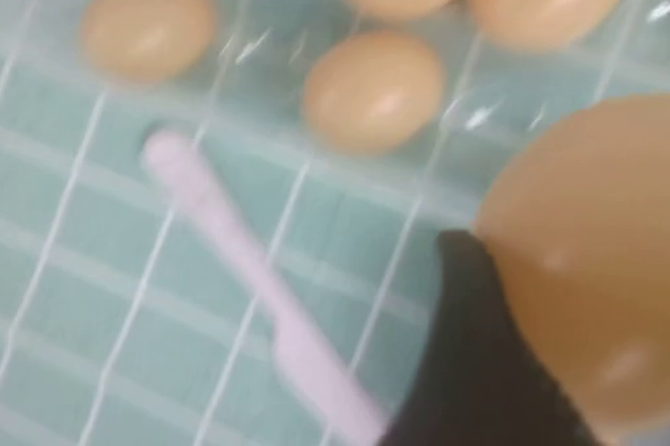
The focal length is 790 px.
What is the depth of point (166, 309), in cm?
33.7
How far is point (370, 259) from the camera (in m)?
0.317
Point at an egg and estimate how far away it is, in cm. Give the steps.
Pixel: (375, 90)
Opposite edges: (320, 137), (427, 45)
Span in pixels = √((427 − 320)² + (137 − 45)²) = 141 px
Real span ≈ 5.1 cm
Distance = focal length × real span / span in pixels = 790 × 5.1 / 141 = 28.6 cm
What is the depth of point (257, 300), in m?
0.327
